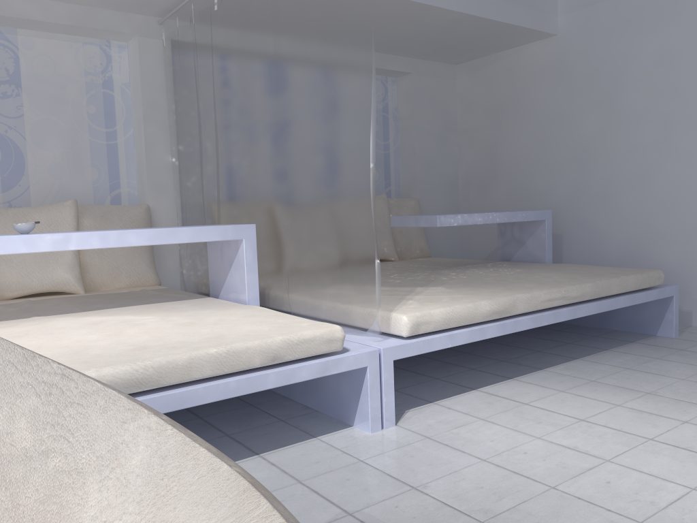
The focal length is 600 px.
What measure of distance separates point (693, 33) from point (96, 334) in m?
3.69

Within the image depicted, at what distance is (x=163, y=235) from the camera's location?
2491 millimetres

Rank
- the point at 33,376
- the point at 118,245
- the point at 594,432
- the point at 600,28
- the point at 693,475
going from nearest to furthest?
the point at 33,376, the point at 693,475, the point at 594,432, the point at 118,245, the point at 600,28

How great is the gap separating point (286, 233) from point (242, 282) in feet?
1.10

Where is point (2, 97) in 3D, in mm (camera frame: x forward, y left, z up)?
(3358, 1925, 914)

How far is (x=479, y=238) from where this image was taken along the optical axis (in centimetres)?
510

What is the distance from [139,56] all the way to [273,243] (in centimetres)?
172

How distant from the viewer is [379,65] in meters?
4.66

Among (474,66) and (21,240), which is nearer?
(21,240)

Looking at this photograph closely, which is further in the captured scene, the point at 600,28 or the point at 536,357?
the point at 600,28

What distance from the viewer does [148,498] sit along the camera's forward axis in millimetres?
760

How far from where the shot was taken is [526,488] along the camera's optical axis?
1.69 m

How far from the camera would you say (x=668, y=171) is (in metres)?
3.80

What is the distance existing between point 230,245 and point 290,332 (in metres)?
0.95

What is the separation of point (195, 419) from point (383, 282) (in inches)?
51.5

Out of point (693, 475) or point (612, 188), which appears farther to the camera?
point (612, 188)

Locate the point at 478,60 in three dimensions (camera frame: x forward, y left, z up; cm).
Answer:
(496, -107, 165)

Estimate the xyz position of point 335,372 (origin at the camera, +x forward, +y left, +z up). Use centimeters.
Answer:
(204, 4, -37)

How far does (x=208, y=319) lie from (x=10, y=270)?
4.82 ft

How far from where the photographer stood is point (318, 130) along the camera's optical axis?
2.37 metres

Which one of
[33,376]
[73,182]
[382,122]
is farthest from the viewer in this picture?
[382,122]

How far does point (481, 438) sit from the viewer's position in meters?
2.06

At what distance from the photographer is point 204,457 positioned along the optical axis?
0.76 metres
